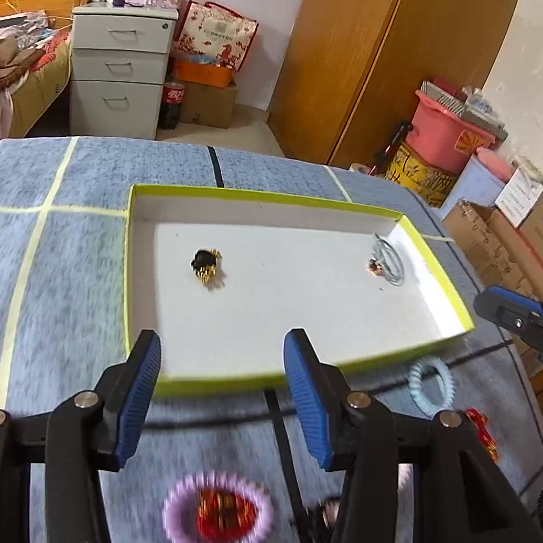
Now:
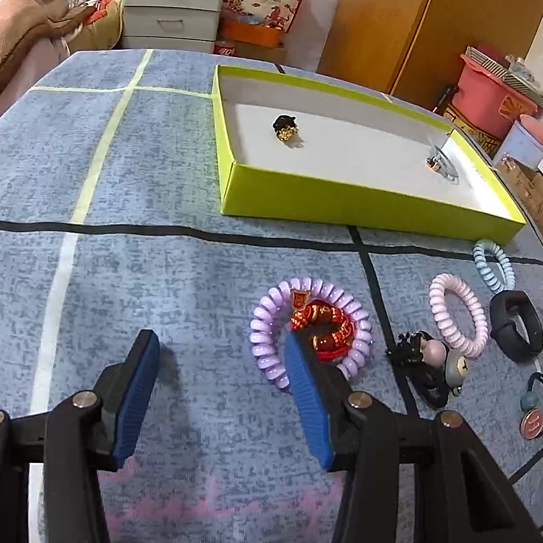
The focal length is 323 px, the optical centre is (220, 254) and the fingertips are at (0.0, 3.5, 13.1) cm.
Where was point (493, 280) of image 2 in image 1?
[427, 406]
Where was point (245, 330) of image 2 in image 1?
[156, 516]
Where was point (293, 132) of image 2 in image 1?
[213, 272]
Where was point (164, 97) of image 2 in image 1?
[79, 222]
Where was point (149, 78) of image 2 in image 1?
[67, 189]
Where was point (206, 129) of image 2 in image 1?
[120, 271]
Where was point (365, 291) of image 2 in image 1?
[274, 463]
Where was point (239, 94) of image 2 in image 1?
[160, 212]
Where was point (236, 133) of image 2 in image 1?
[151, 280]
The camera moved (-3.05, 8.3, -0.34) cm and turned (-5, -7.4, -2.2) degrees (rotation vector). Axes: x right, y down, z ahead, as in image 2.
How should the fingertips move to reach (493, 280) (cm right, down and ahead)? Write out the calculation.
In image 1: (427, 406)
Lens distortion: too large to triangulate
Depth by eye ~ 17.3 cm
Right of the camera ~ 20.0 cm
Down from the camera ~ 1.9 cm
From the fingertips = (right, down, depth) - fingertips = (20.0, 1.9, 17.3) - (0.0, 3.5, 13.1) = (20.0, -1.6, 4.2) cm
Would closing now pinch that exact spot? no
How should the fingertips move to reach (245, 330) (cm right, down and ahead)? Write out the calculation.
In image 1: (156, 516)
Lens distortion: too large to triangulate
Depth by eye ~ 13.3 cm
Right of the camera = (x - centre x) * depth / focal length = (245 - 220) * 13.3 / 323 = 1.0 cm
Down from the camera = (y - centre y) * depth / focal length = (330 - 254) * 13.3 / 323 = 3.1 cm
From the fingertips = (right, down, depth) - fingertips = (1.0, 3.1, 13.3) - (0.0, 3.5, 13.1) = (1.0, -0.4, 0.2) cm
Would closing now pinch that exact spot? yes
